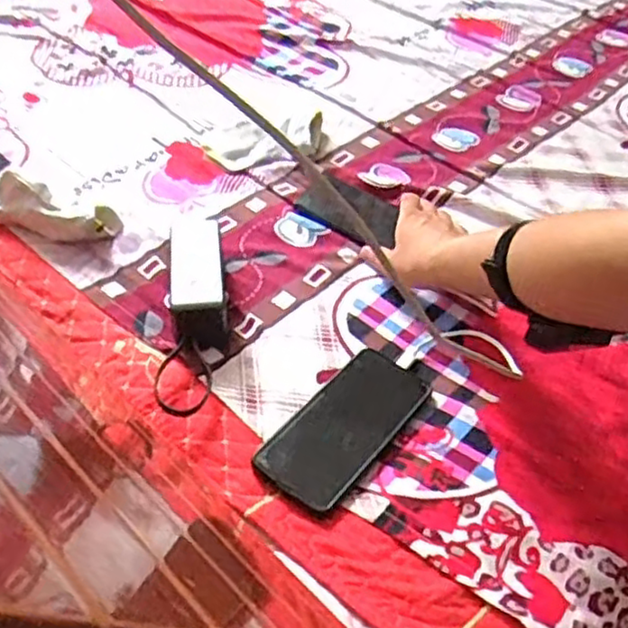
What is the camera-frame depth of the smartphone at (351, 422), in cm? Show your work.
Opposite edges: (398, 364), (282, 493)
Physical span parallel to the image plane ≈ 14.5 cm
Span in the image = √((398 − 282)² + (493 − 364)²) = 173 px
Focal length ≈ 700 px
Depth = focal length × physical span / span in the image = 700 × 14.5 / 173 = 58.7 cm
